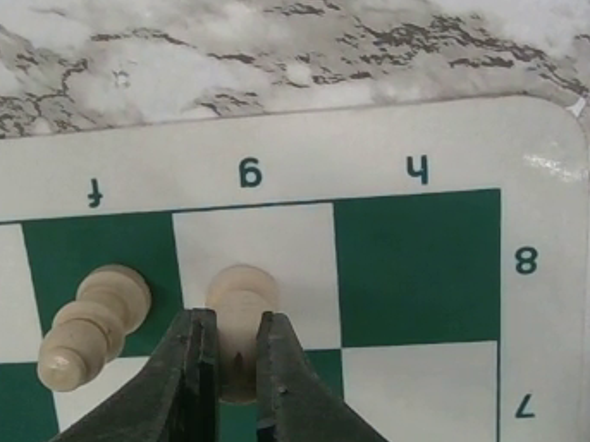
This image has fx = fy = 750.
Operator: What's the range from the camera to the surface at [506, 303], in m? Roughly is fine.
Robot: 0.18 meters.
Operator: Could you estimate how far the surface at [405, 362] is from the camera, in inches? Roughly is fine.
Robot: 7 inches.
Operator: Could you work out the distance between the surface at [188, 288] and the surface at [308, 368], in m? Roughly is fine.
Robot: 0.08 meters.
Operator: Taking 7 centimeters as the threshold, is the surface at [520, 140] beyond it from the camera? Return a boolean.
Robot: True
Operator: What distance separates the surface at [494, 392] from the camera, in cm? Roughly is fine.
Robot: 18 centimeters.
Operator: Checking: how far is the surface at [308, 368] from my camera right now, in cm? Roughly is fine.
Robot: 11 centimeters.
